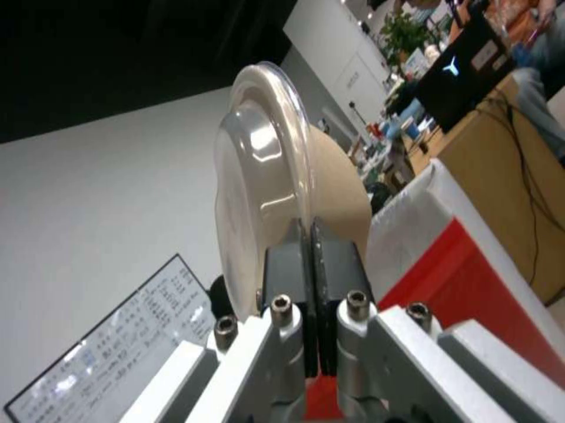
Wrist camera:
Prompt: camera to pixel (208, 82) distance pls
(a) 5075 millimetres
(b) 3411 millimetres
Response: a

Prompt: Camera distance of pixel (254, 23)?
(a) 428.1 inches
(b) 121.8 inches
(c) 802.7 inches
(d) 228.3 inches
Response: d

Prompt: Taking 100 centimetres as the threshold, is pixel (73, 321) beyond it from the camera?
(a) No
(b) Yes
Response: b

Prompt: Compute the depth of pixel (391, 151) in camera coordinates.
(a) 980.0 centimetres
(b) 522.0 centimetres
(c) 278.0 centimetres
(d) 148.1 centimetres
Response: c

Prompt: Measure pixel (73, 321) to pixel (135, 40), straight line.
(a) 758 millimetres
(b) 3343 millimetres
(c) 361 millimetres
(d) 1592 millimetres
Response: b

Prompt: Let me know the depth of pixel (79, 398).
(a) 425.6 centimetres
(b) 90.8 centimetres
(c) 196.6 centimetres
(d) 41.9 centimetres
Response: c

